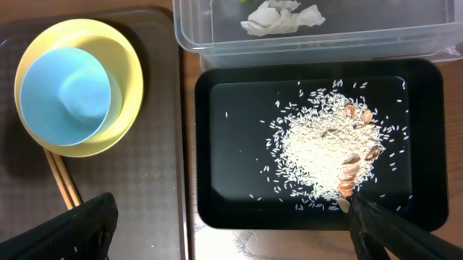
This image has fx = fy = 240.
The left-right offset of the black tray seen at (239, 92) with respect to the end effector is 1.1cm to the right.
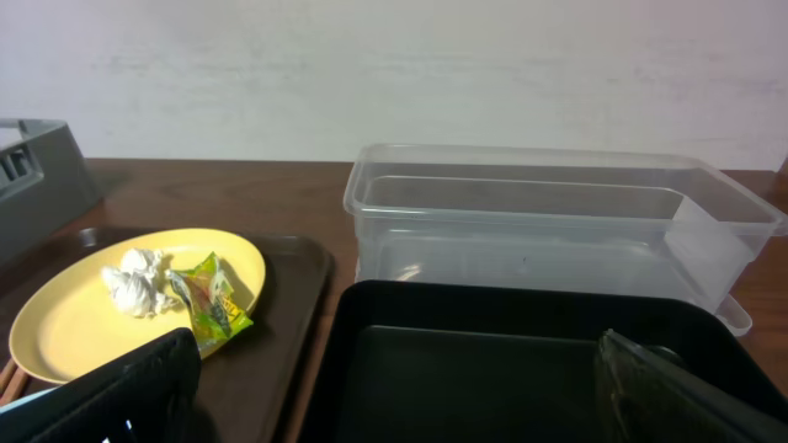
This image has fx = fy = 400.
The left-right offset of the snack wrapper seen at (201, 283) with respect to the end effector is 16.5cm to the left.
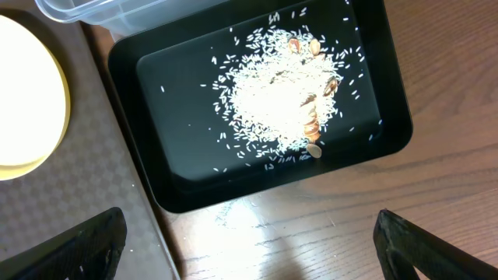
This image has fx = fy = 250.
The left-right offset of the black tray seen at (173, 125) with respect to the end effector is 8.6cm to the left.
